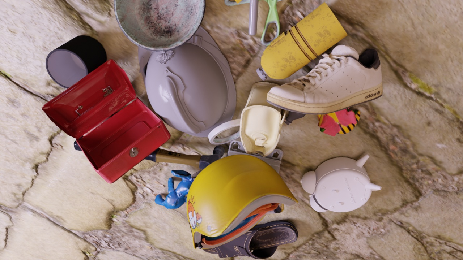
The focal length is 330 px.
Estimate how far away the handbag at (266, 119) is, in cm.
65.2
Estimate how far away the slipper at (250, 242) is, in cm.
88.0
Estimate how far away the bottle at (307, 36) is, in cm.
59.9
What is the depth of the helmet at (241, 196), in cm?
66.4
